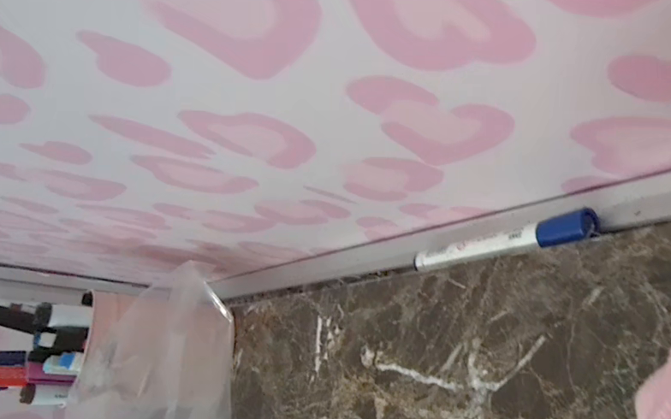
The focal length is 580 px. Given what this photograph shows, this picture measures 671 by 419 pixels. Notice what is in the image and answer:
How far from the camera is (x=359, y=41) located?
0.661 ft

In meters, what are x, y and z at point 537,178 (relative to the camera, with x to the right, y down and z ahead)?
(0.104, -0.015, 0.281)

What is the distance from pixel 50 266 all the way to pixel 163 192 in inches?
17.68

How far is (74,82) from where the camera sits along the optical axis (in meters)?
0.284

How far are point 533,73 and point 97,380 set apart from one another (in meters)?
0.472

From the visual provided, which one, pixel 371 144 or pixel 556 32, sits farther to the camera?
pixel 371 144

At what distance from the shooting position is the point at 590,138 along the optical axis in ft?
0.750

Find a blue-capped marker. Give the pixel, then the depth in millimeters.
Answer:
[506, 241], 307 millimeters

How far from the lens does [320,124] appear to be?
0.273 m

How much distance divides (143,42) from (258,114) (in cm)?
5.5

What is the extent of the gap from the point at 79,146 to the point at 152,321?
0.225 m

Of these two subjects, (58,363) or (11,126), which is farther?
(58,363)

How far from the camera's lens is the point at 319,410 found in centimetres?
43.9

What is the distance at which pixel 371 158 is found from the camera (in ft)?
0.986

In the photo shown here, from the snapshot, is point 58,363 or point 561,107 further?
point 58,363

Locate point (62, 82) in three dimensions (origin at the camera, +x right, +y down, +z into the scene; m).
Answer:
(-0.107, -0.051, 0.287)

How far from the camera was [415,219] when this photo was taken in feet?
1.272

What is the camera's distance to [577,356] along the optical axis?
0.245 metres
